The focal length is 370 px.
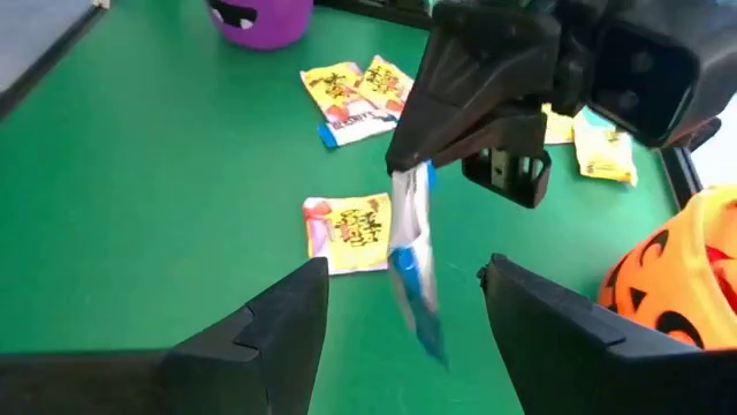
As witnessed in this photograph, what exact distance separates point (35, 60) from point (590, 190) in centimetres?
62.2

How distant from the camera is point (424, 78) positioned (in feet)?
0.521

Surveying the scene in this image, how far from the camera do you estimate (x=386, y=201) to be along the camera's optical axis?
362 millimetres

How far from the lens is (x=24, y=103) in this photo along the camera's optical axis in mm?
363

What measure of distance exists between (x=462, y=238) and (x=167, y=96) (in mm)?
343

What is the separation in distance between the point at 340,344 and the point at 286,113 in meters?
0.251

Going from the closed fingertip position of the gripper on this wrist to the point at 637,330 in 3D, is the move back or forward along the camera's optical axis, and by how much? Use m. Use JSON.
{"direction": "back", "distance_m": 0.046}

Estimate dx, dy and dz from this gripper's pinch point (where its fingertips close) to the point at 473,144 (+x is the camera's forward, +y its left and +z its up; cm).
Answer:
(5.7, -3.4, 4.6)

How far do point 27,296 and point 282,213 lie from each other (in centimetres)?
19.8

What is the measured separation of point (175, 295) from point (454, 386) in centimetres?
23.2

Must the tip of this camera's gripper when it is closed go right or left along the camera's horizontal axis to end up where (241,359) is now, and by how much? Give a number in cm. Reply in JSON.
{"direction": "left", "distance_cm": 2.9}

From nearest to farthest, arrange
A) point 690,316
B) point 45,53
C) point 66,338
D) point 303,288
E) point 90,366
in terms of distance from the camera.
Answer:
point 90,366 → point 303,288 → point 690,316 → point 66,338 → point 45,53

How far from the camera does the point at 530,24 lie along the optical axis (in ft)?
0.460

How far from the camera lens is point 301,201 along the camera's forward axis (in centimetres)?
35.6

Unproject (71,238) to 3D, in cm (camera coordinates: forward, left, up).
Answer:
(30.4, 25.0, -2.6)

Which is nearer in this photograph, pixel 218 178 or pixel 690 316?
pixel 690 316

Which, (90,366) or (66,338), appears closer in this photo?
(90,366)

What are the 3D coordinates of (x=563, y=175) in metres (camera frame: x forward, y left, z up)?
(0.430, -0.219, 0.036)

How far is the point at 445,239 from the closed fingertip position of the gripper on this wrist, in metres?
0.259

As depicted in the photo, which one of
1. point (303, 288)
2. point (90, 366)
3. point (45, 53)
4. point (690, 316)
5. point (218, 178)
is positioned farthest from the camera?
point (45, 53)

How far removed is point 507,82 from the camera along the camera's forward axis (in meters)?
0.151

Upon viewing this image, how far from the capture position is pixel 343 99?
423 mm

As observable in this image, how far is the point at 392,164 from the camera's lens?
0.148m

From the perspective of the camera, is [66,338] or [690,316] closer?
[690,316]

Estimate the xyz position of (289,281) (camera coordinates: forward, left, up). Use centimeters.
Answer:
(8.3, 1.9, -1.7)

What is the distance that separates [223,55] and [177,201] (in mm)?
203

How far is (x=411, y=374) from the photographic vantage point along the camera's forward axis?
0.293m
